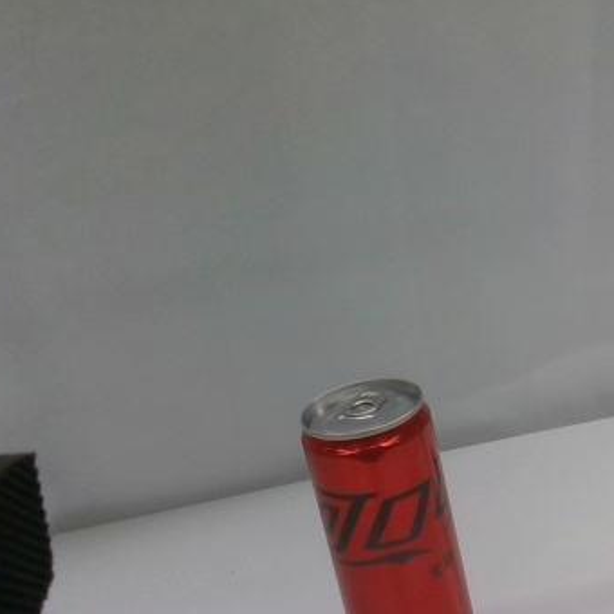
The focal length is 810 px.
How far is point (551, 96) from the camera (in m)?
0.559
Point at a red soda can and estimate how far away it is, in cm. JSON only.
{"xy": [369, 436], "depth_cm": 30.0}
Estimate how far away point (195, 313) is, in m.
0.580
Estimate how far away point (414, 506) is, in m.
0.309
